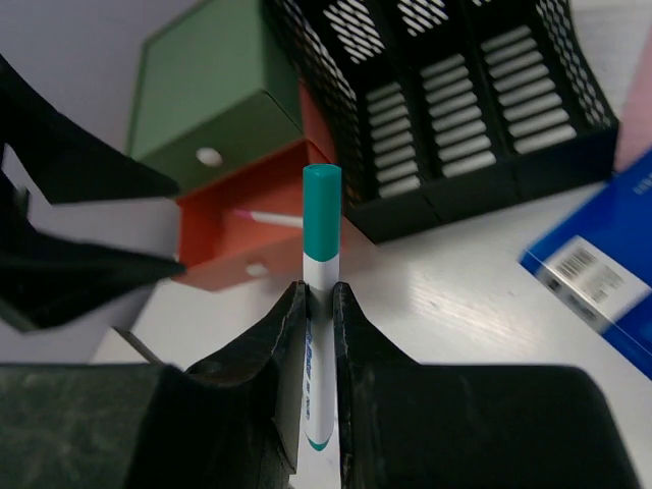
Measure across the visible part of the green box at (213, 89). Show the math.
Real size ~ 18.3 cm
Edges: (131, 130), (283, 55)
Size in pixels = sqrt((283 - 131)**2 + (130 - 55)**2) = 169 px
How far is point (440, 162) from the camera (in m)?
0.480
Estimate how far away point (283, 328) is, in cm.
9.8
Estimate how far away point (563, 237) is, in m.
0.377
